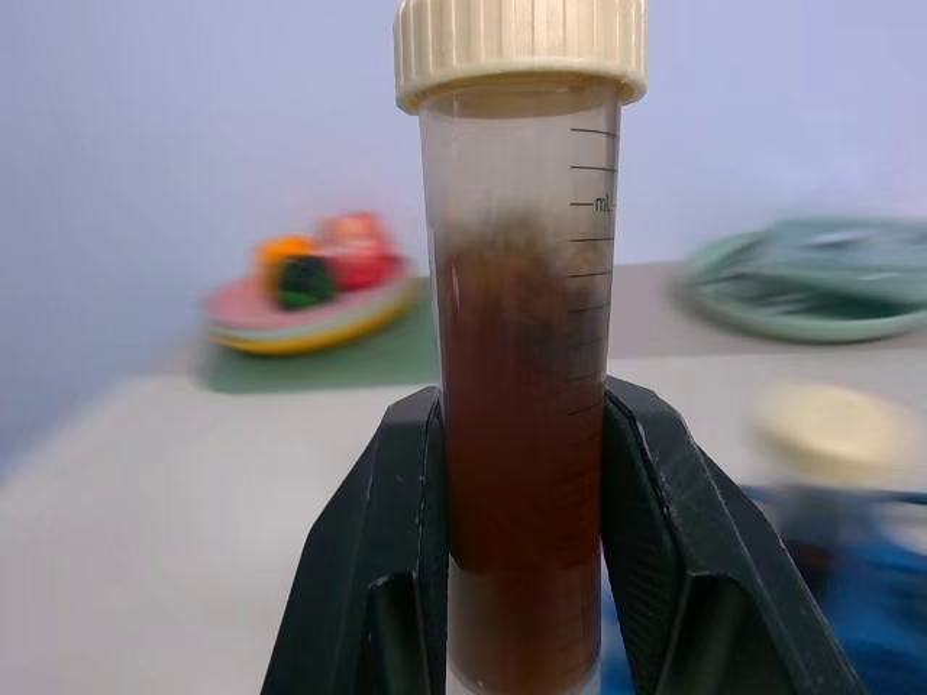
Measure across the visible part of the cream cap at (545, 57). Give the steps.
Real size: about 3.1 cm
Endpoints: (396, 57), (645, 57)
Size in the image = 645 - 396 = 249 px
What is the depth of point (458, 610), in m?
0.089
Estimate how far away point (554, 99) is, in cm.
6.6
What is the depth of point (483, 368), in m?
0.074
